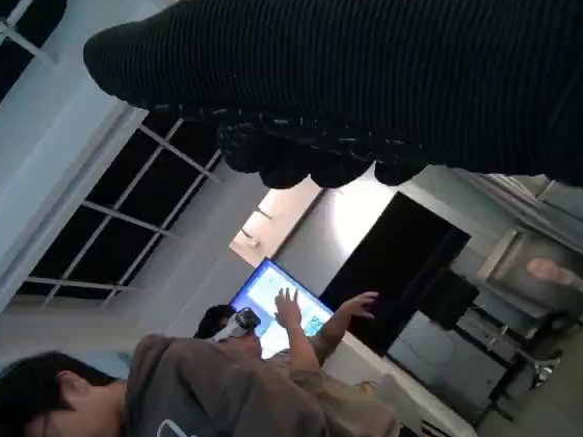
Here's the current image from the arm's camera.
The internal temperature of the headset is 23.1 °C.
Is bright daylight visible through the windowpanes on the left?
No, the panes are dark.
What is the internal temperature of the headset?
The internal temperature of the headset is 23.1 °C.
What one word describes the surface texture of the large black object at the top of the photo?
Ribbed
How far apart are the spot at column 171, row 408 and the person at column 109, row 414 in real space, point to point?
Around 4.9 inches
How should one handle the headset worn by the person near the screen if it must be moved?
Gently, avoiding its lenses
